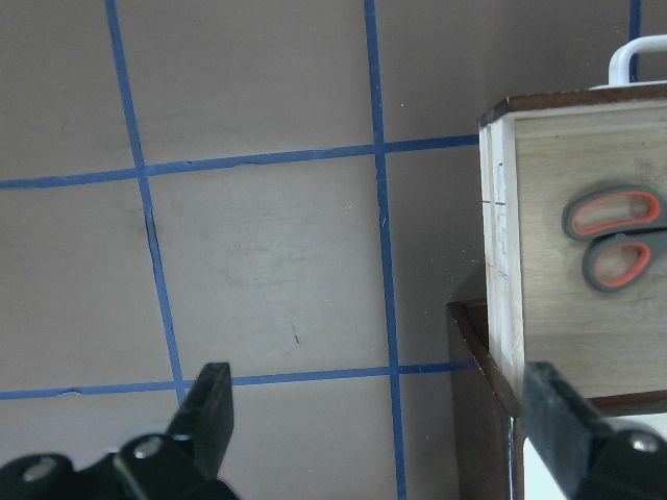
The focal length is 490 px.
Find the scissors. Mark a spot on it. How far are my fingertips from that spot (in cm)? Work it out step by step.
Where the fingertips would meet: at (377, 367), depth ≈ 15.9 cm
Scissors: at (621, 218), depth ≈ 36.5 cm
Ahead = object depth - fingertip depth = 36.5 - 15.9 = 20.6 cm
Right of the fingertips ≈ 19.9 cm
Down from the fingertips ≈ -6.2 cm
Distance = √(ahead² + right² + down²) = √(20.6² + 19.9² + (-6.2)²) = 29.3 cm
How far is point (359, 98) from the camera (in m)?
0.46
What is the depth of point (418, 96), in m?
0.46
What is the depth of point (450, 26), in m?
0.45
